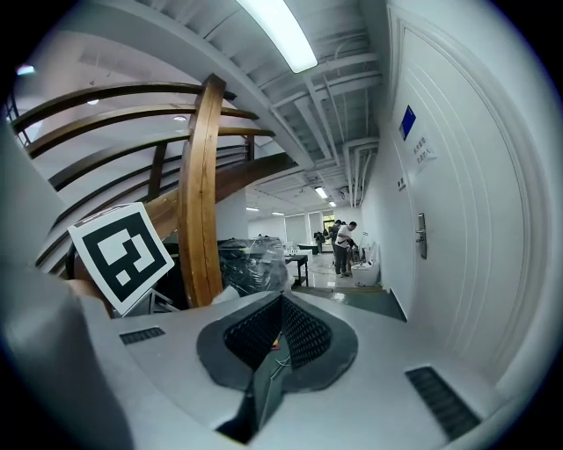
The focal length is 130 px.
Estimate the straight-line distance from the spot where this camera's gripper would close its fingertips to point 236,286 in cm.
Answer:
114.4

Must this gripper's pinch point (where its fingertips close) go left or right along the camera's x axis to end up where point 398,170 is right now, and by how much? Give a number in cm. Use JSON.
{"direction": "right", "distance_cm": 119.6}

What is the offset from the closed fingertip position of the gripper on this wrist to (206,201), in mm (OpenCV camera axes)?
(-360, -175, 493)

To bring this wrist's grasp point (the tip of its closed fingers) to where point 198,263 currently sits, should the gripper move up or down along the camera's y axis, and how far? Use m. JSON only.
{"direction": "down", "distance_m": 0.112}

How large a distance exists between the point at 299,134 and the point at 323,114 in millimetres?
763

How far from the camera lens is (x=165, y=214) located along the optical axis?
533 mm

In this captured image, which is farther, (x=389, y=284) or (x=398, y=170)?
(x=389, y=284)

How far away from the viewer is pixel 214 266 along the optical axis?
1.958 feet

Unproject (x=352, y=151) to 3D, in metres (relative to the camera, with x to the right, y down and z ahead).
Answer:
(1.118, -1.177, 1.784)

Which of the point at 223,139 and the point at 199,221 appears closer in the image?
the point at 199,221

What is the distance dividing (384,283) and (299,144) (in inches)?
110.70

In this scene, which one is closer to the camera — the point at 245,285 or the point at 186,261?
the point at 186,261

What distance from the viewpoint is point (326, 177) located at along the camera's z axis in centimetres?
347.5

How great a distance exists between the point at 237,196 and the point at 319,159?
176.5 cm

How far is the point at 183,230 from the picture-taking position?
1.760ft

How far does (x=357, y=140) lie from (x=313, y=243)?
392.3cm

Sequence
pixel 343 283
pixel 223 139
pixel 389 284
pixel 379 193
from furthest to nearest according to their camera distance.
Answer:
pixel 343 283 → pixel 223 139 → pixel 379 193 → pixel 389 284

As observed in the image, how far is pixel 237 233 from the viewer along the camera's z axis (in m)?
2.543

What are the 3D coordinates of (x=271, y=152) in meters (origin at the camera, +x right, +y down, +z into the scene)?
(-0.279, -2.149, 3.566)

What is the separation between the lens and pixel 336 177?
135.32 inches

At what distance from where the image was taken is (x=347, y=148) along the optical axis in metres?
1.615

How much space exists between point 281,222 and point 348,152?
388.3 centimetres

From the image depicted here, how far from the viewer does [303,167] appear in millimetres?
2416

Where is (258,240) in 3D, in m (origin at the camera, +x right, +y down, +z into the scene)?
(-0.213, 0.130, 1.226)

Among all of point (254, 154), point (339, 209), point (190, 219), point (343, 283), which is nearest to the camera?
point (190, 219)

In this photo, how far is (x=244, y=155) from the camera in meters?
3.028

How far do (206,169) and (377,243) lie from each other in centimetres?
339.7
